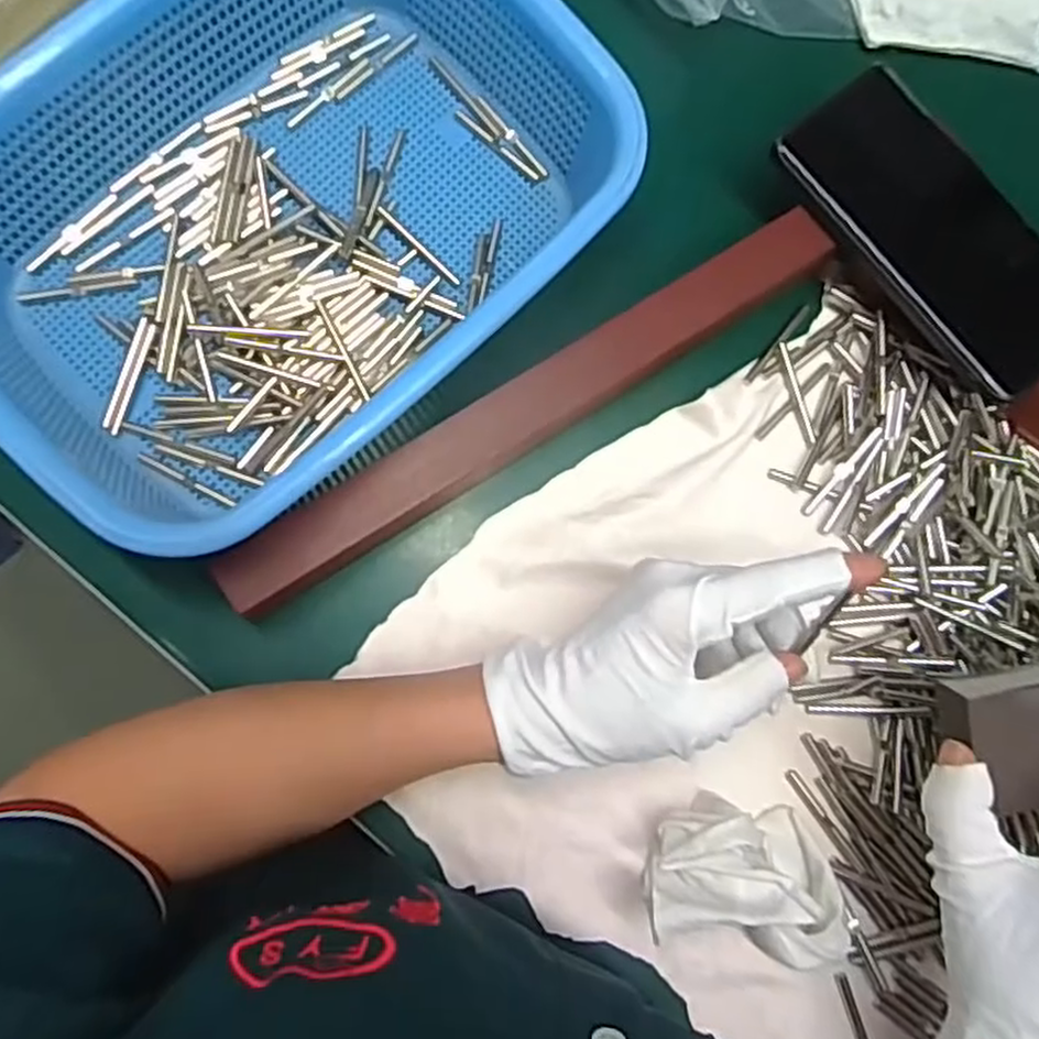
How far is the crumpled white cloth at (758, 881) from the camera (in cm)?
34.2
